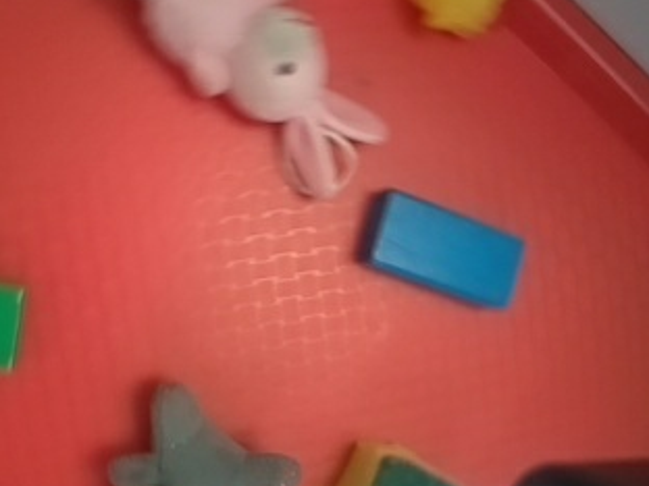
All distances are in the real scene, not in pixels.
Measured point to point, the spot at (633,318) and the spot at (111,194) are 22 cm apart.
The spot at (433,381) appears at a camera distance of 27 cm.
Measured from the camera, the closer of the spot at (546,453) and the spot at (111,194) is the spot at (111,194).
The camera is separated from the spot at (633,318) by 30 cm.
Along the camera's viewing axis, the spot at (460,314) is 28 cm out.
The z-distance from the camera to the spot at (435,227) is 26 cm.
